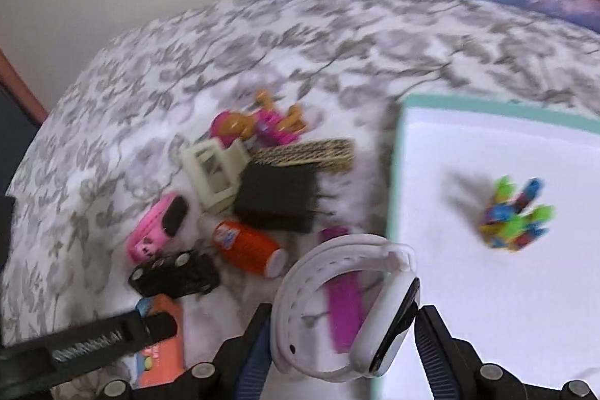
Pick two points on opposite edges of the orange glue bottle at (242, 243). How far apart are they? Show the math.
Real size ≈ 2.8 cm
Opposite edges: (232, 264), (250, 227)
Size in the image = √((250 - 232)² + (264 - 227)²) = 41 px
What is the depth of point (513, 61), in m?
0.265
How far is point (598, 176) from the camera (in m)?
0.198
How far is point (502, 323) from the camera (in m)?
0.171
